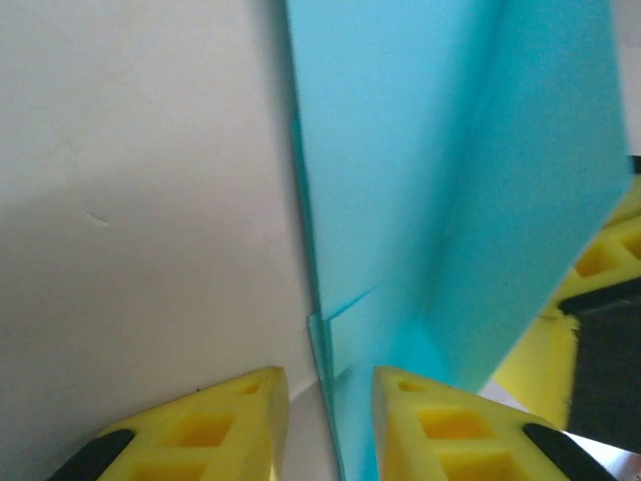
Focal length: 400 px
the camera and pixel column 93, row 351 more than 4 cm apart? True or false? True.
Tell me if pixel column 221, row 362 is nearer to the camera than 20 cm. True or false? True.
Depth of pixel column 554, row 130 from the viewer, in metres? 0.079 m.
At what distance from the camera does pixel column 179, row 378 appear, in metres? 0.078 m.
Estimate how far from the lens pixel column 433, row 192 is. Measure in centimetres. 10.4 cm.
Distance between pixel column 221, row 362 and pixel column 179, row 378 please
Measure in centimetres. 0.9 cm.
